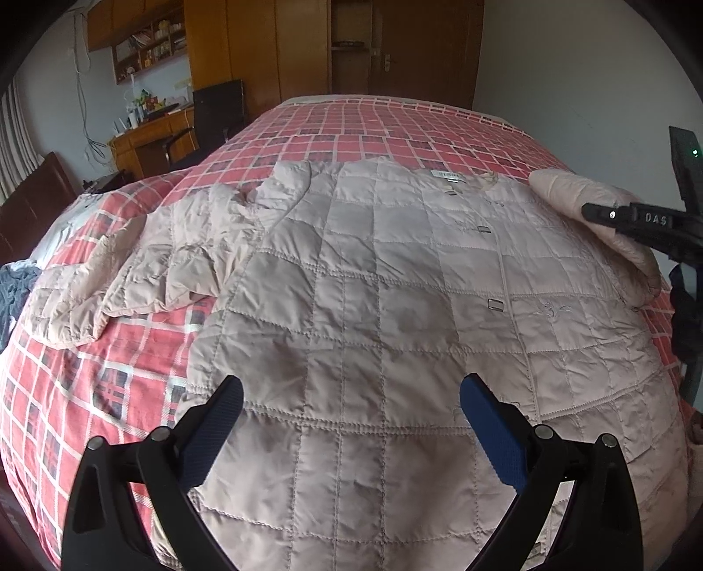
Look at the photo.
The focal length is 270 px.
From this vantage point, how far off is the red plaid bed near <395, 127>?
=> 0.556 metres
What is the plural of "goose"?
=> Geese.
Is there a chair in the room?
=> Yes, a dark one.
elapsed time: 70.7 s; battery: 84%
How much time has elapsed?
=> The elapsed time is 70.7 seconds.
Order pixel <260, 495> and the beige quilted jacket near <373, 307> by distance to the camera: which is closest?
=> pixel <260, 495>
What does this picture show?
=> A pale quilted jacket is spread out on a bed with a red plaid cover, with gripper jaws in the foreground and a desk, chair and wooden cabinets behind.
